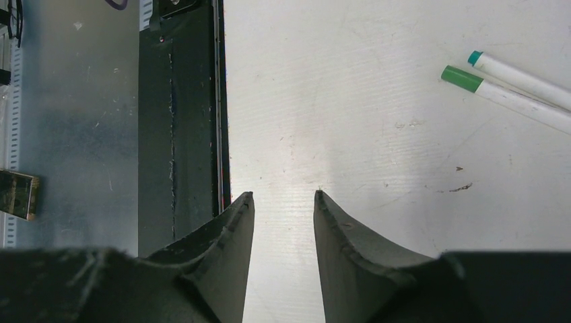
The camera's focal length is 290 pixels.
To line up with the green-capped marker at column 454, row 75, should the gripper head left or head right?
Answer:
right
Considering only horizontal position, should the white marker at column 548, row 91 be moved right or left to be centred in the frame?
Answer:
left
